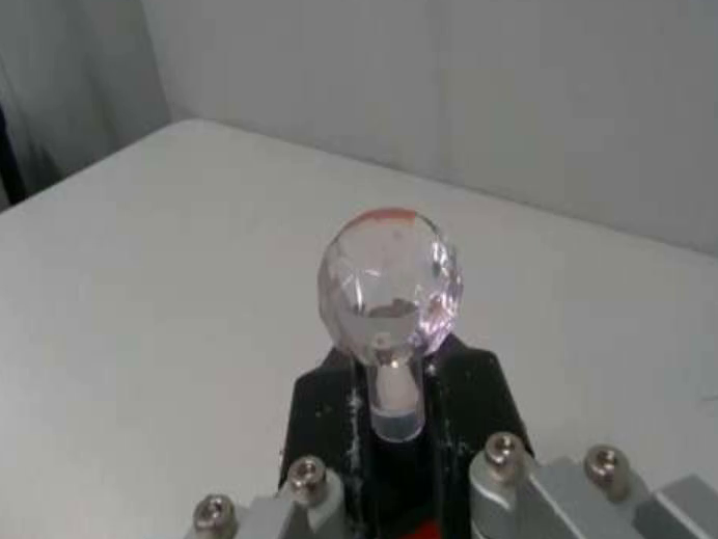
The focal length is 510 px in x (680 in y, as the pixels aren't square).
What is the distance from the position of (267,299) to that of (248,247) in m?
0.050

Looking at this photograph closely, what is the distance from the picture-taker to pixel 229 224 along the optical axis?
336 millimetres

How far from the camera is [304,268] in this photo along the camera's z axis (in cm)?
29.0

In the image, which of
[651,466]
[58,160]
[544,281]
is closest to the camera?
[651,466]

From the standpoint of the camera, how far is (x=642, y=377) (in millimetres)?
192

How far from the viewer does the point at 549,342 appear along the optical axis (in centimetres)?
21.3

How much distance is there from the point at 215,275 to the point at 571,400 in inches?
7.79

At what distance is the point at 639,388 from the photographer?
188 mm

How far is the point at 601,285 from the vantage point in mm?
234

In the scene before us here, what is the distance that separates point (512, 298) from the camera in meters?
0.237

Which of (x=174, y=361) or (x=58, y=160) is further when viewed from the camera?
(x=58, y=160)

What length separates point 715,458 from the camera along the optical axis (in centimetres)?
16.3

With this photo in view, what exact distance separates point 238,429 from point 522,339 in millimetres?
125

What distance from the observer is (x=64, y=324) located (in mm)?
285

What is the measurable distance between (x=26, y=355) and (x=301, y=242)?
156 millimetres

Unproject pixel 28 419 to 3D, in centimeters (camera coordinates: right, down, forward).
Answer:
(-15.5, 5.2, 23.5)

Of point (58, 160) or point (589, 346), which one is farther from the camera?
point (58, 160)

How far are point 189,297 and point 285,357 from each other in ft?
0.250

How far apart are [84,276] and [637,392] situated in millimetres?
309

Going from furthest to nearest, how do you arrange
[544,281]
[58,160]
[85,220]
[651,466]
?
[58,160] > [85,220] > [544,281] > [651,466]

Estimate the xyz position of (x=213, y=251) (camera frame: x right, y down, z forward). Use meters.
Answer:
(-0.090, -0.008, 0.313)

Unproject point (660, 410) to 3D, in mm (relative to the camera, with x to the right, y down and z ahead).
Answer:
(110, 38, 180)

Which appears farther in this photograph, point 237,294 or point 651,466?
point 237,294
